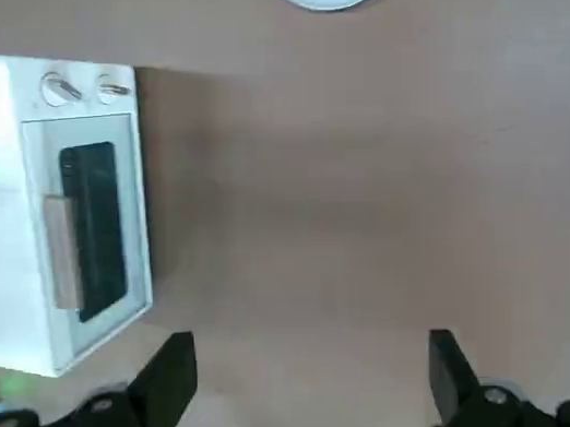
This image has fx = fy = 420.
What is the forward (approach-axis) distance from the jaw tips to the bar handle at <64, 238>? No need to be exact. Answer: 30 cm
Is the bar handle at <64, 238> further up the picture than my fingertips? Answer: yes
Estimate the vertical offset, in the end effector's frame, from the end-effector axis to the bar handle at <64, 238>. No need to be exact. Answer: 4 cm down
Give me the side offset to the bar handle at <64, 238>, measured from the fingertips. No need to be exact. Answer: 29 cm left
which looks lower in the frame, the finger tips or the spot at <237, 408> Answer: the spot at <237, 408>
